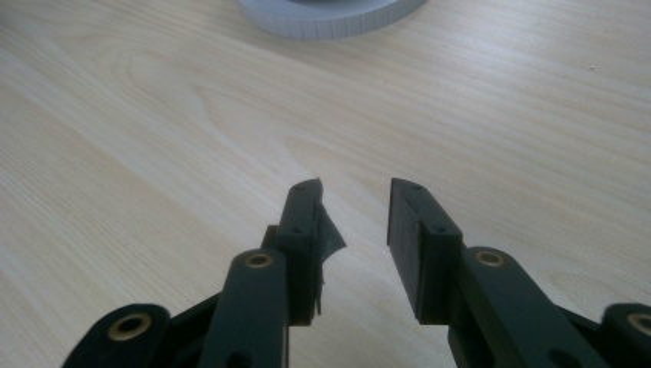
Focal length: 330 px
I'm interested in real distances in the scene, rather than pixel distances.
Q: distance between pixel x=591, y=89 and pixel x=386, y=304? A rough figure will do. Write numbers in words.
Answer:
sixteen centimetres
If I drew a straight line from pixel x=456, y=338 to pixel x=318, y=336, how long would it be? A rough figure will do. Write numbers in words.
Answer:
eight centimetres
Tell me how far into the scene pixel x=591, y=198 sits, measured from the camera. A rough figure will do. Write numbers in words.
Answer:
fifteen centimetres
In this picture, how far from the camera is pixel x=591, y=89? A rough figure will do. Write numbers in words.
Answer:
eighteen centimetres
